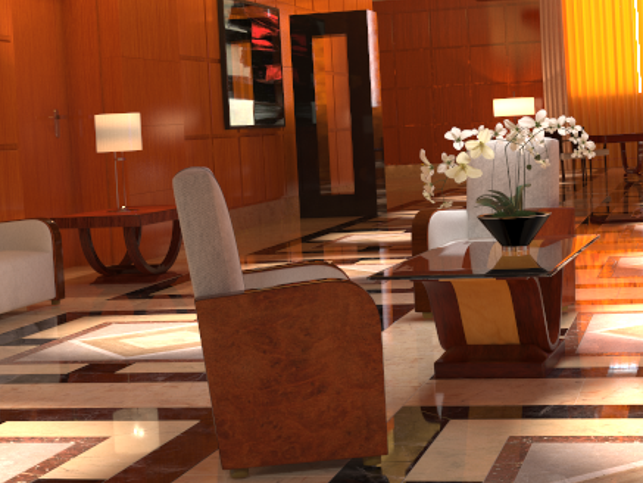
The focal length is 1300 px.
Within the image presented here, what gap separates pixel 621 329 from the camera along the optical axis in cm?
645

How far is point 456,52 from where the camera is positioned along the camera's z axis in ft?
88.4

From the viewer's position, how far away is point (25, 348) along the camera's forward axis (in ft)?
23.2

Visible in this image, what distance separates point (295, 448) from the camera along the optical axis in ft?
13.4

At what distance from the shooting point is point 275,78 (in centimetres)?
1570

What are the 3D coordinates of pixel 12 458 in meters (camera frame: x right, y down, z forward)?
(-1.05, 0.74, 4.60)

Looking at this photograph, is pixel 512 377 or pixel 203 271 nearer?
pixel 203 271

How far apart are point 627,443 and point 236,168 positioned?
10.5 m

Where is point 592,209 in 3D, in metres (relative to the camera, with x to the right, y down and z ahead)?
(3.10, -0.36, 14.75)

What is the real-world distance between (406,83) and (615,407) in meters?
22.9

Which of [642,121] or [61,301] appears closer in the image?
[61,301]

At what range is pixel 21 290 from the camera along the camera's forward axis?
8297mm

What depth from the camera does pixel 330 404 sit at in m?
4.08

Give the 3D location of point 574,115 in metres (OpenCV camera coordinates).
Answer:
(5.17, -2.57, 26.29)

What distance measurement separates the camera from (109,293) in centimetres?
933

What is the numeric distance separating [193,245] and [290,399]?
0.56m

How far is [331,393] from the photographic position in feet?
13.4

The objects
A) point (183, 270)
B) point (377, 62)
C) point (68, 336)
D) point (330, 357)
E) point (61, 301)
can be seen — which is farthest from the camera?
point (377, 62)

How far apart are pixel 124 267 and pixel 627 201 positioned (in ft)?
25.8

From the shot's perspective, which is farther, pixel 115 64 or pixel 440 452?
pixel 115 64

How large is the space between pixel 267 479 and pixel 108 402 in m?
1.53

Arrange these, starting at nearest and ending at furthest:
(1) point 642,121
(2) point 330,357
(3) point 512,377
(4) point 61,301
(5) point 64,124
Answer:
(2) point 330,357 < (3) point 512,377 < (4) point 61,301 < (5) point 64,124 < (1) point 642,121

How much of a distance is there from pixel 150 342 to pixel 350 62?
30.3 ft
